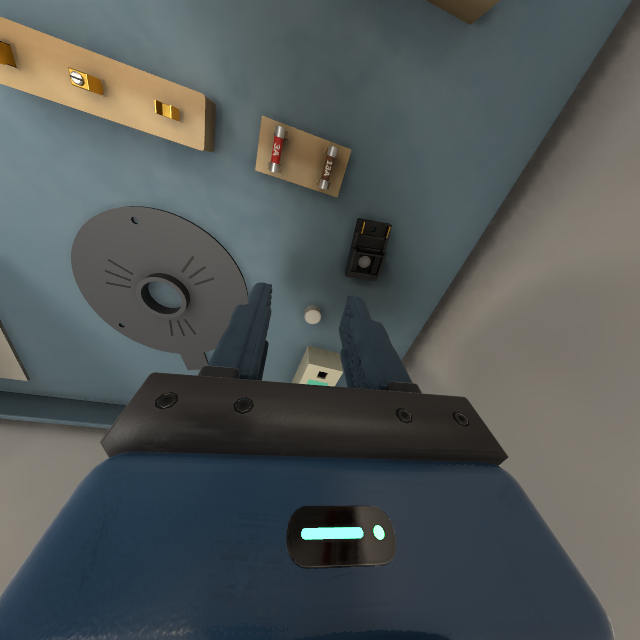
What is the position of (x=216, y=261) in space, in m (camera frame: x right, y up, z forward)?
(-0.092, 0.052, 0.206)

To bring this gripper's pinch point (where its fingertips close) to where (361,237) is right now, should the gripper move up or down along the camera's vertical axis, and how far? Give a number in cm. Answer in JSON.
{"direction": "up", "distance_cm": 6.4}

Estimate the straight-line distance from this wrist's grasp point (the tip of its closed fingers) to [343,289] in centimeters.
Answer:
8.8

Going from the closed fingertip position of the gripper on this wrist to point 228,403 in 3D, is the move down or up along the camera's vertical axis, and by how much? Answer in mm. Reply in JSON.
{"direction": "down", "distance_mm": 28}

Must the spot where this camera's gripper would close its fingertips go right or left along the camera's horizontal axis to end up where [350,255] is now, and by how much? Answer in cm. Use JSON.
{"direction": "right", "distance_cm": 3.5}

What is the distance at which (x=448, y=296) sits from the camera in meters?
0.258

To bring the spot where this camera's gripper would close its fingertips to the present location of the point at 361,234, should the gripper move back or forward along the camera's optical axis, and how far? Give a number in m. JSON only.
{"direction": "forward", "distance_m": 0.044}

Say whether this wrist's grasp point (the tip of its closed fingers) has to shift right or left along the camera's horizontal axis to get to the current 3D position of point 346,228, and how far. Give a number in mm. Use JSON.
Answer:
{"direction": "right", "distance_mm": 31}

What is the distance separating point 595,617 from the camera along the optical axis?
0.123 ft

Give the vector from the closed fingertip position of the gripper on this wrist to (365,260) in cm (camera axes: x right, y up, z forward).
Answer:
(5.0, 4.7, 5.9)

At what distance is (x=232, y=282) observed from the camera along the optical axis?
0.218 m

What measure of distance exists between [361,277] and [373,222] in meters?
0.048

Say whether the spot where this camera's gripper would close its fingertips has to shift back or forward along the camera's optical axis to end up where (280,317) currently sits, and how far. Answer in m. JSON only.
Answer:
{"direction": "forward", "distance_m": 0.093}

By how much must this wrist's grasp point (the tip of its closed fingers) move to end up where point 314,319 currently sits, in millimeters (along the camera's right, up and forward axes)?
(3, -7, 84)

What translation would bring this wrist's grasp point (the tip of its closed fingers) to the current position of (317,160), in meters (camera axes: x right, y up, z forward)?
(0.006, 0.108, 0.016)

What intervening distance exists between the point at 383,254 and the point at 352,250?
27 mm

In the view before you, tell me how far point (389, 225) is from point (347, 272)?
0.171 ft

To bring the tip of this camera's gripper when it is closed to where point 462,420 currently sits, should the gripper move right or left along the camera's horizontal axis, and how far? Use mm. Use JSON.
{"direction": "right", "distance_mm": 49}

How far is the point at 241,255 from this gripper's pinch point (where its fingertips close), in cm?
9.6

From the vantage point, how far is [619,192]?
0.139m
